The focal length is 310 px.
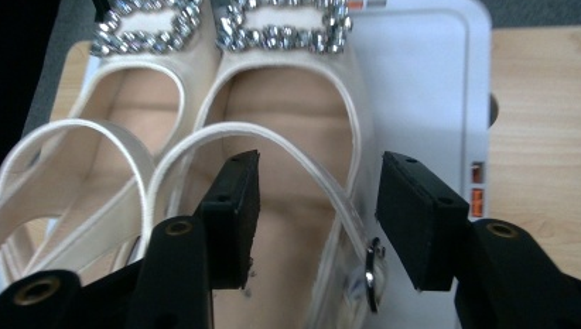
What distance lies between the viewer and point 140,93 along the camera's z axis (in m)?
0.17

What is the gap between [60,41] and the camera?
58.36 inches

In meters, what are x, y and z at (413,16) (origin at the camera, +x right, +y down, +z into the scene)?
(0.066, -0.079, 0.163)

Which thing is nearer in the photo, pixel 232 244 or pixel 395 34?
pixel 232 244

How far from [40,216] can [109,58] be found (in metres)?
0.08

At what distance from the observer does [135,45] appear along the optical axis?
0.14 metres

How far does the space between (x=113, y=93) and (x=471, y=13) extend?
193 millimetres

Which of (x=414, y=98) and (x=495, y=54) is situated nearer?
(x=414, y=98)

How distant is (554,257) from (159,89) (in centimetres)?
33.4

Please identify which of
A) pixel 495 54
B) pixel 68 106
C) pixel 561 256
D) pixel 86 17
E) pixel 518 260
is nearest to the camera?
pixel 518 260

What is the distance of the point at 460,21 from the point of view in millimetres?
154

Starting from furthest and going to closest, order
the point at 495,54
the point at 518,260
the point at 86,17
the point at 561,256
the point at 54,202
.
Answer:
the point at 86,17 > the point at 495,54 > the point at 561,256 > the point at 54,202 > the point at 518,260

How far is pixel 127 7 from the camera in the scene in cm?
15.3

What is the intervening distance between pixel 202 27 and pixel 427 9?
0.12 m

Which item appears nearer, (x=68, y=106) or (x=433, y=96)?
(x=433, y=96)

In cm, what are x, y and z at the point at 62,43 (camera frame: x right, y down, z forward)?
(-110.8, -59.2, 147.6)

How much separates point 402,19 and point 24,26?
1.86 meters

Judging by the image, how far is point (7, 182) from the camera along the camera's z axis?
13.0cm

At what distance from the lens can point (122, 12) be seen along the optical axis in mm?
154

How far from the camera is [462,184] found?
0.14 metres

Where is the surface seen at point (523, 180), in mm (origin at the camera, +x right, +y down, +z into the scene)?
(210, 14, 276)

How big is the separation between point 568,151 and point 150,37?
1.117 feet

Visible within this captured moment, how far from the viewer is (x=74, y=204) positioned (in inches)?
6.17
